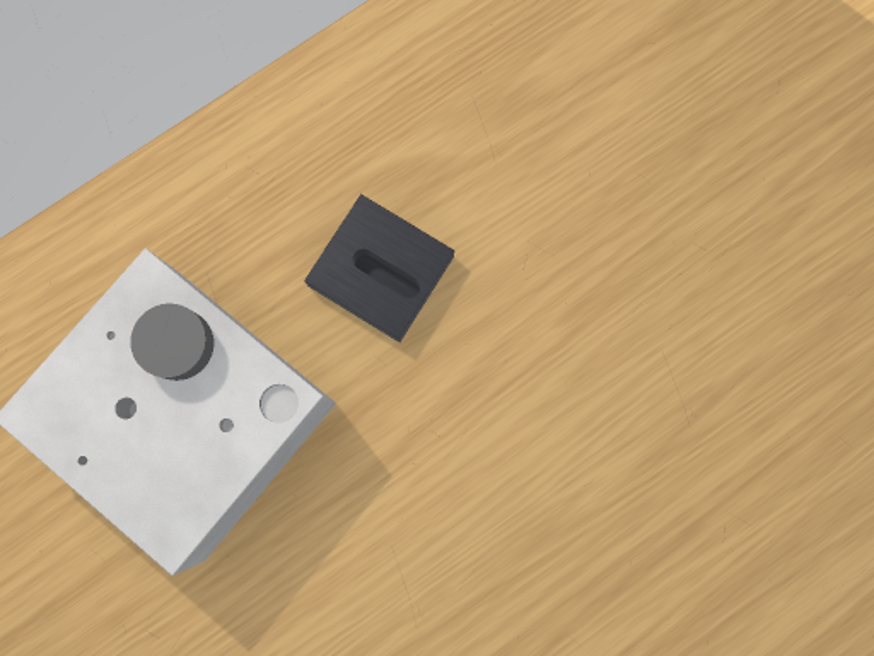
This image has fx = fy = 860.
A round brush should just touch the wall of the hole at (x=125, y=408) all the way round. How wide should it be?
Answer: 1.3 centimeters
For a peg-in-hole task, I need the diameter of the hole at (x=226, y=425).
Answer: 0.9 centimeters
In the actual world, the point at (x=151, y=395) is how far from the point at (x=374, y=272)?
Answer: 17.6 centimeters
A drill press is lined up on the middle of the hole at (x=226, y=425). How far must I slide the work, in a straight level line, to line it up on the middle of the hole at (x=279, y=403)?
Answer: 3.4 centimeters
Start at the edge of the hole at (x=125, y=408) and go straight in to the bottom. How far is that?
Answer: 2.6 centimeters
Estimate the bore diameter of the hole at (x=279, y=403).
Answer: 2.4 centimeters
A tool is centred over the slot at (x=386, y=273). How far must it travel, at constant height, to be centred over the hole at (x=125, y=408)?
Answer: 18.3 centimeters
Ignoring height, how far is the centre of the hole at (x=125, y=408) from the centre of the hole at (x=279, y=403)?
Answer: 9.4 centimeters
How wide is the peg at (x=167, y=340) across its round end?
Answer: 4.5 centimeters
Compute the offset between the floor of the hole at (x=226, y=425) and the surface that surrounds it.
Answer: 0.8 centimeters
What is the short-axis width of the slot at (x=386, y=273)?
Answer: 1.5 centimeters
